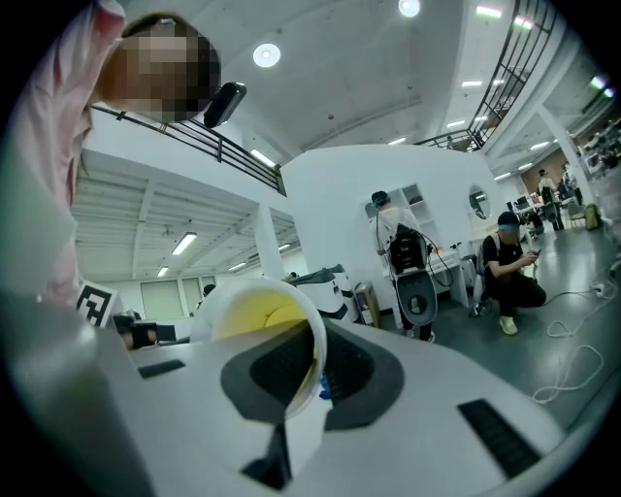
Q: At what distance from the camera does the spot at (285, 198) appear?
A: The range from the camera to the spot at (285, 198) is 300 centimeters.
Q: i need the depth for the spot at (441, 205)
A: Relative to the camera, the spot at (441, 205) sits at a depth of 182 centimeters.
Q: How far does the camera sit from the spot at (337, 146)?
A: The distance from the camera to the spot at (337, 146) is 564 centimeters.
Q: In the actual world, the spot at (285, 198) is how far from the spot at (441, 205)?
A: The spot at (441, 205) lies at a distance from the spot at (285, 198) of about 289 centimeters.
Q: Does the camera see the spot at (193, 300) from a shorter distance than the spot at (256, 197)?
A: No
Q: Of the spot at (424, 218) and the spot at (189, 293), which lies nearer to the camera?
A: Of the spot at (424, 218) and the spot at (189, 293), the camera is closer to the spot at (424, 218).
